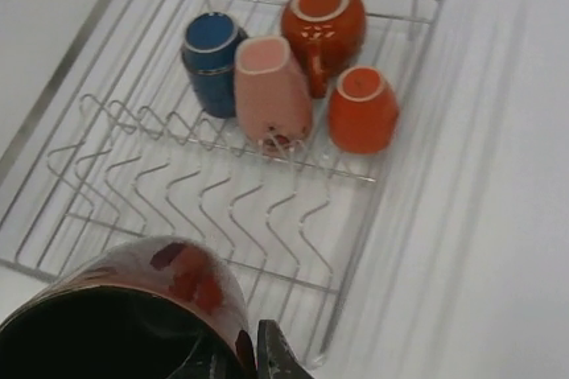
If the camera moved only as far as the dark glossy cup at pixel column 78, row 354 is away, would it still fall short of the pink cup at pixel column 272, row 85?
yes
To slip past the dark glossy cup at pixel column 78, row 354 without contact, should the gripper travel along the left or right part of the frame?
right
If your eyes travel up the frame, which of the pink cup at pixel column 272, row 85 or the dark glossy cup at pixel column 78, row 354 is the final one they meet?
the pink cup
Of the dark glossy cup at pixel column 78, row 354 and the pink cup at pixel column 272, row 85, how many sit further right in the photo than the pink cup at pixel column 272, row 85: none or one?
none
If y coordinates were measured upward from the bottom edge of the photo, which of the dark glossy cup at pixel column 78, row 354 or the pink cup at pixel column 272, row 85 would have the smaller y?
the dark glossy cup
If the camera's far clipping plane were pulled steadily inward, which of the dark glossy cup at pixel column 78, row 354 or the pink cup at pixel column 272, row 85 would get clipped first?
the pink cup
